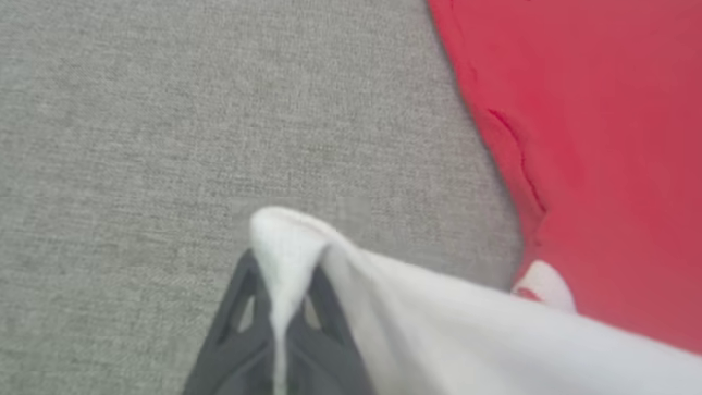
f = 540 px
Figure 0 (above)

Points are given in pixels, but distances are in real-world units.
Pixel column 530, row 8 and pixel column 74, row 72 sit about 202 millimetres from each other.
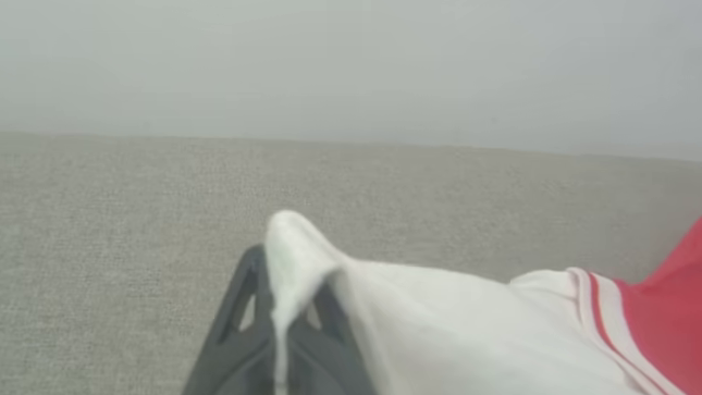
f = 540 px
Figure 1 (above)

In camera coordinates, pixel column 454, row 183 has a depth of 412 millimetres.
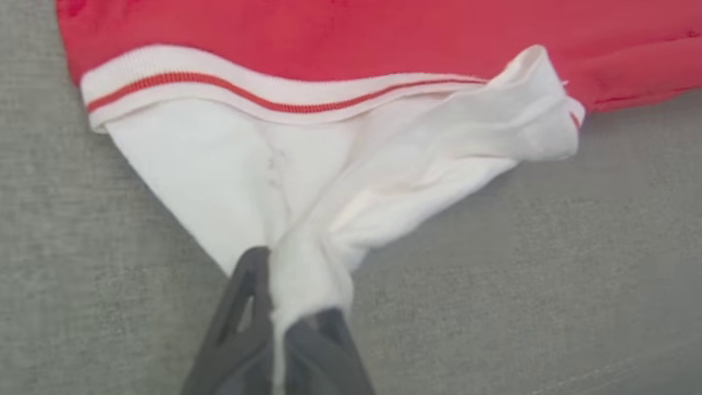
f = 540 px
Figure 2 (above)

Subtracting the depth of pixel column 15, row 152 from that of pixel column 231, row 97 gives 26 millimetres.
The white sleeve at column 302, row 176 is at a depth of 164 millimetres.
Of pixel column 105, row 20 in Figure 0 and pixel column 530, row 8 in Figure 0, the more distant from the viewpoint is pixel column 530, row 8 in Figure 0.
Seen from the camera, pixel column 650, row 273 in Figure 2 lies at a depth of 238 millimetres.
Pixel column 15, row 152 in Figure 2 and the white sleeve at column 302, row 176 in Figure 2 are 83 millimetres apart.
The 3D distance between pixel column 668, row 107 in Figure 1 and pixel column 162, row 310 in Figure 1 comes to 697 millimetres.
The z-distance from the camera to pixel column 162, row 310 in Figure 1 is 251 millimetres.
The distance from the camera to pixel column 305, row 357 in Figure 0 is 73 millimetres.
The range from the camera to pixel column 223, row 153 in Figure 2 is 159 millimetres.
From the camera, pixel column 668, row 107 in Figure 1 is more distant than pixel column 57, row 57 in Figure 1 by 173 millimetres.
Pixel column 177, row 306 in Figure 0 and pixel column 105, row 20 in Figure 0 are 126 millimetres apart.
